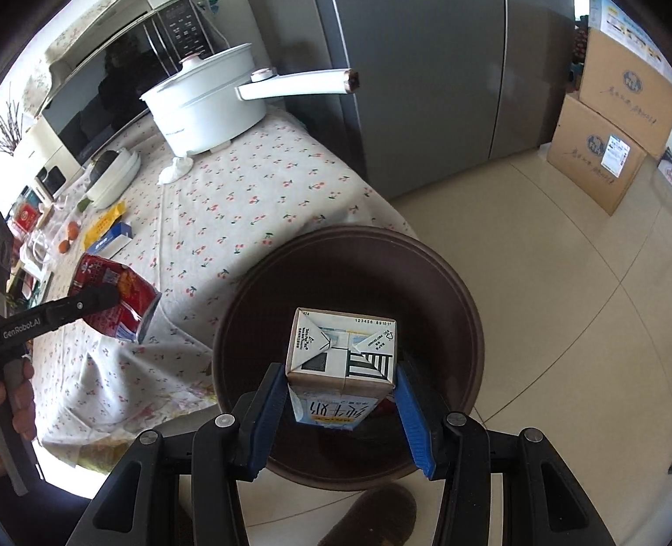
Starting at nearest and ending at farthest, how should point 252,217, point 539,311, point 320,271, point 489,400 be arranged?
point 252,217 < point 320,271 < point 489,400 < point 539,311

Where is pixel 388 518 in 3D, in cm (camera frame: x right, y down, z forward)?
(8.1, 38.0, 28.5)

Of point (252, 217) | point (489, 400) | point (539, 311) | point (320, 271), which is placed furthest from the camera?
point (539, 311)

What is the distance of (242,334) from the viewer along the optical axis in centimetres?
28.0

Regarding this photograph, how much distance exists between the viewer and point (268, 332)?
1.049 feet

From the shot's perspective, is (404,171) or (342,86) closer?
(342,86)

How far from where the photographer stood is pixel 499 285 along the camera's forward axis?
51.3cm

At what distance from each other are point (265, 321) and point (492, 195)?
2.218ft

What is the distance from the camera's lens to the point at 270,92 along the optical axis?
35.7cm

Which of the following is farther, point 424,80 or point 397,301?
point 424,80

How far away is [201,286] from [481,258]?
1.837 feet

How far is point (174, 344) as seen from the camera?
0.28 metres

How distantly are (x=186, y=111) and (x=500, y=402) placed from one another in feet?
2.54

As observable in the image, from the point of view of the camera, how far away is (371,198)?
30.0cm

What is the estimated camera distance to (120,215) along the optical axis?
0.40 meters

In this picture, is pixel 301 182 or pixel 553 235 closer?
pixel 301 182

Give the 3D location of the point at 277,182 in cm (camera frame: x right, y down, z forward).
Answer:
(-7.4, -11.6, 32.5)

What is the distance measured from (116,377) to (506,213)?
2.869 ft

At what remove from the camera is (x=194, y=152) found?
426 millimetres

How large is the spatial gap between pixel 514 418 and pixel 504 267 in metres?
0.33

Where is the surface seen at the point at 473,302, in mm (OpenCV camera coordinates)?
(125, 24, 221)

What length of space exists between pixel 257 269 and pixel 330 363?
0.645ft

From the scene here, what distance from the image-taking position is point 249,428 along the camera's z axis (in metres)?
0.07
